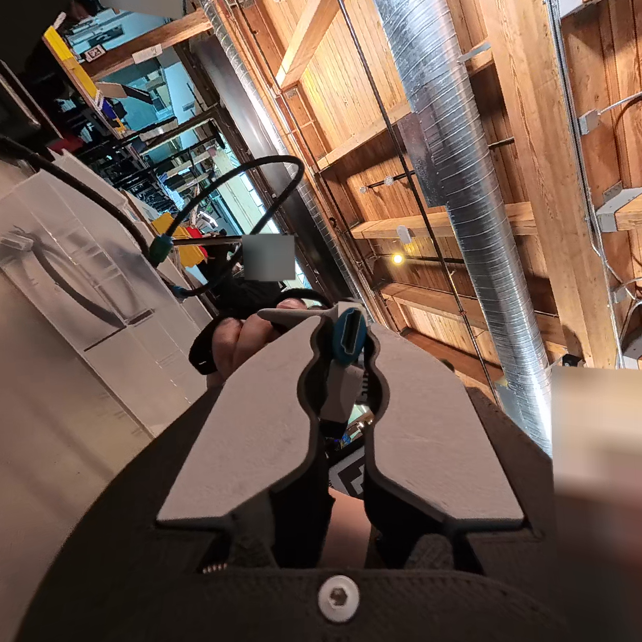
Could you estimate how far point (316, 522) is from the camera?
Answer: Approximately 40.5 centimeters.
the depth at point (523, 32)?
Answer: Approximately 201.6 centimeters.
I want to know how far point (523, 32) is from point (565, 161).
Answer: The distance is about 75.1 centimeters.
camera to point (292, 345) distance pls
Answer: The camera is 11.1 centimeters from point (292, 345).
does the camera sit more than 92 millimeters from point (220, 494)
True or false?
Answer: False
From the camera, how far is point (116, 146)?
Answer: Roughly 375.6 centimeters.
